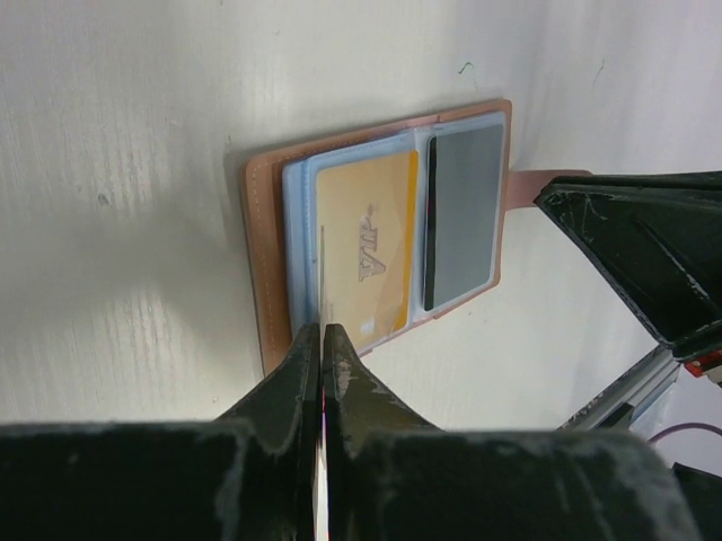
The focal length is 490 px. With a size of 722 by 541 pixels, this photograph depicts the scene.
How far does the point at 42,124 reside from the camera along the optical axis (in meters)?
0.120

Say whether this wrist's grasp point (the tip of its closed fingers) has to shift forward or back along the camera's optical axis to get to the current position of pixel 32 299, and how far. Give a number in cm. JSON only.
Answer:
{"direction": "back", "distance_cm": 1.9}

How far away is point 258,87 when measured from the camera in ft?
0.521

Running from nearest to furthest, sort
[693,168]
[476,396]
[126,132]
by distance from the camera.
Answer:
[126,132] → [476,396] → [693,168]

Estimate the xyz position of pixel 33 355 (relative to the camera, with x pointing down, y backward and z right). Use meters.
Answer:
(0.025, -0.134, -0.095)

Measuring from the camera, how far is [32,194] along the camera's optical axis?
4.84 inches

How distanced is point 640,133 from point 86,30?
1.279 ft

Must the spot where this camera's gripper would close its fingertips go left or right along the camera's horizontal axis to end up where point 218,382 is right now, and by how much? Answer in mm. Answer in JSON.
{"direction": "left", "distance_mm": 43}

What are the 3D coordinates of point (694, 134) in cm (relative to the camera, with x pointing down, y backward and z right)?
(-12.7, -47.4, 31.1)

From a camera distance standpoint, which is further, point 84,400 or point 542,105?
point 542,105

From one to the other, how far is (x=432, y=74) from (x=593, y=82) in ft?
0.506

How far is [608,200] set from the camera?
0.671ft

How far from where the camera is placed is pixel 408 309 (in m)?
0.238

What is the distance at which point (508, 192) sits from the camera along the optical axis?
0.282 metres

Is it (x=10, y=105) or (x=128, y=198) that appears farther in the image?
(x=128, y=198)

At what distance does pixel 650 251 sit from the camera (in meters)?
0.205

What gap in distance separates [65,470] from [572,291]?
40.1 cm

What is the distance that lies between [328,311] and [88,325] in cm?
9.1

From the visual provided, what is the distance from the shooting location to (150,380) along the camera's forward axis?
0.162 metres

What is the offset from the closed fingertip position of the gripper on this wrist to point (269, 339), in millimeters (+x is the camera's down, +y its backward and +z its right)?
(8, -40, -24)

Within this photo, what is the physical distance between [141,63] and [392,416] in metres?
0.118

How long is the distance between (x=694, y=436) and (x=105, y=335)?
0.869 metres

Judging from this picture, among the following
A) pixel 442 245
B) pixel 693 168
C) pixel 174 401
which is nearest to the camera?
pixel 174 401

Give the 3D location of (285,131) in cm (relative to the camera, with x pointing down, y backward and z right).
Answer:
(-4.9, -17.1, -2.7)

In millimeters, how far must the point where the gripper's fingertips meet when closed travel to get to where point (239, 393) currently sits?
63

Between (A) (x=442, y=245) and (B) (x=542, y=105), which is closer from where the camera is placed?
(A) (x=442, y=245)

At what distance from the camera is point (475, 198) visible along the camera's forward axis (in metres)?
0.248
